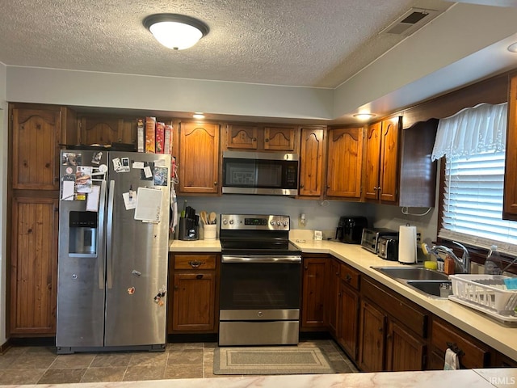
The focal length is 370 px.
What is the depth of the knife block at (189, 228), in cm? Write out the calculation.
Edges: (188, 218), (188, 240)
Actual size ≈ 21.9 cm
Size in pixels = 240 − 218 = 22 px
Depth = focal length × actual size ÷ size in pixels = 370 × 21.9 ÷ 22 = 368.3 cm
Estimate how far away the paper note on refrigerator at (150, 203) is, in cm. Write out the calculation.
Edges: (150, 188), (146, 222)
Actual size ≈ 28.6 cm
Size in pixels = √((150 − 146)² + (222 − 188)²) = 34 px
Depth = focal length × actual size ÷ size in pixels = 370 × 28.6 ÷ 34 = 311.2 cm
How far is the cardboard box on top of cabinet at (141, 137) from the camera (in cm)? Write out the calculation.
Edges: (140, 118), (140, 152)
Actual size ≈ 29.2 cm
Size in pixels = 152 − 118 = 34 px
Depth = focal length × actual size ÷ size in pixels = 370 × 29.2 ÷ 34 = 317.8 cm
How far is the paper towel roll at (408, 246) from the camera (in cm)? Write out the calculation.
Edges: (407, 224), (407, 264)
Actual size ≈ 30.7 cm
Size in pixels = 264 − 224 = 40 px
Depth = focal length × actual size ÷ size in pixels = 370 × 30.7 ÷ 40 = 284.0 cm
